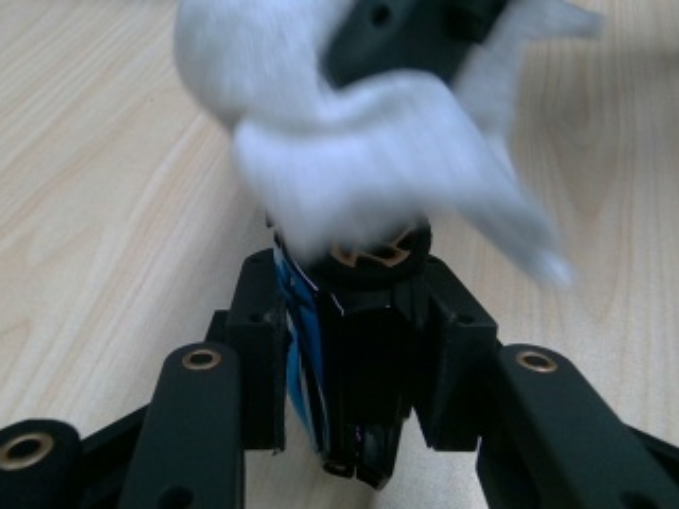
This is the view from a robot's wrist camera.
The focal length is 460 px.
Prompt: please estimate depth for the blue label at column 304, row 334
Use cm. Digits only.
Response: 8

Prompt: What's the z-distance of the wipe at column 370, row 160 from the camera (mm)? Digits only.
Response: 60

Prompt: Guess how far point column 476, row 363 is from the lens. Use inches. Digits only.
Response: 3

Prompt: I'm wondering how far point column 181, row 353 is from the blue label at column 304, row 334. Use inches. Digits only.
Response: 1

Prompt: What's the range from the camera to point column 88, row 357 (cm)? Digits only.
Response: 13

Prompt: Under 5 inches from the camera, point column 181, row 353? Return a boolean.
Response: true

